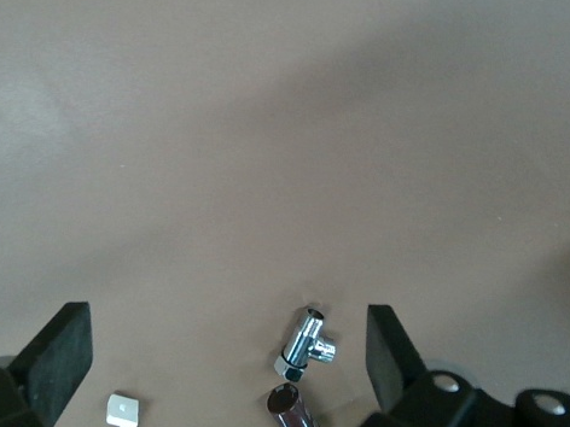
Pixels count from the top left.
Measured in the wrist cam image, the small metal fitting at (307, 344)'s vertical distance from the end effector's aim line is 11.1 centimetres down.
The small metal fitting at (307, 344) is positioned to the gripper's right.
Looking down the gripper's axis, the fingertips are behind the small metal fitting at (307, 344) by 20.5 centimetres.
